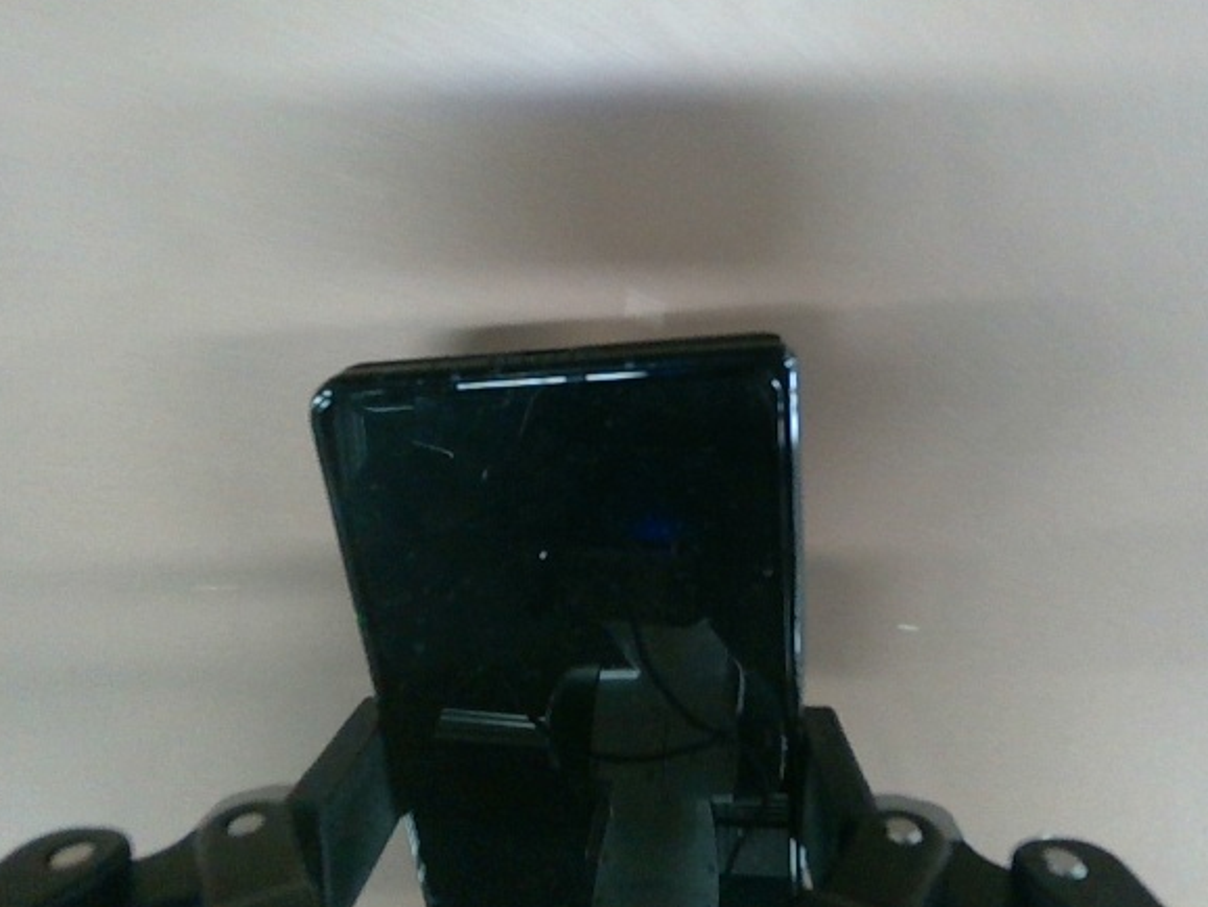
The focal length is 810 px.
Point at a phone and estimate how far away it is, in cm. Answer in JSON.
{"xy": [567, 521], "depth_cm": 12.3}
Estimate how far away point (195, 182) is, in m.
0.148
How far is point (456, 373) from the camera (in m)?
0.118
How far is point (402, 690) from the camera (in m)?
0.134
